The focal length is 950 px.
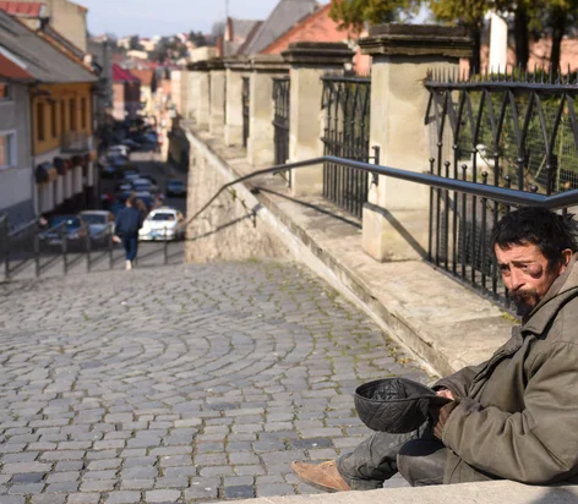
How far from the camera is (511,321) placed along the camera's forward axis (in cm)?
551

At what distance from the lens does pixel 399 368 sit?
5519 millimetres

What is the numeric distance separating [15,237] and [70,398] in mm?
15085

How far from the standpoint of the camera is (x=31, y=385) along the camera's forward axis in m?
5.76

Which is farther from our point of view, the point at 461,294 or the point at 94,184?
the point at 94,184

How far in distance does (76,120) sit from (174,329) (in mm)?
42042

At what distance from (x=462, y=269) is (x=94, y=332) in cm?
289

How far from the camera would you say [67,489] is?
4.02 meters

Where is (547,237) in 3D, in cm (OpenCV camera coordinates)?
(84, -5, 306)

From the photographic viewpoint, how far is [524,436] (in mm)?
2889

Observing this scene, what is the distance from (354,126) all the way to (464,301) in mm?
3668

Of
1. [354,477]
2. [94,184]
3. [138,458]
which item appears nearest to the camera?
[354,477]

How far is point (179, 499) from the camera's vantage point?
12.8 ft

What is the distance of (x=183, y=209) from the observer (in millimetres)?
48999

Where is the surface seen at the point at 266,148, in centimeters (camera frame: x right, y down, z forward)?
(-35, -159, 1455)

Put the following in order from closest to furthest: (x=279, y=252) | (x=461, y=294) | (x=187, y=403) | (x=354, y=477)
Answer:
(x=354, y=477)
(x=187, y=403)
(x=461, y=294)
(x=279, y=252)

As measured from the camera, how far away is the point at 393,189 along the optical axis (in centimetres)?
709

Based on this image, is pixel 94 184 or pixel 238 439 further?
pixel 94 184

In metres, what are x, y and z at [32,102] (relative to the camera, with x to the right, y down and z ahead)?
(-10.09, -5.91, 37.49)

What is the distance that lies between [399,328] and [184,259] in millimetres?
18688

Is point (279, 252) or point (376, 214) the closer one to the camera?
point (376, 214)

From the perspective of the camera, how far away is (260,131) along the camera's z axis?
14450 millimetres

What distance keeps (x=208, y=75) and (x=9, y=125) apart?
1441 cm
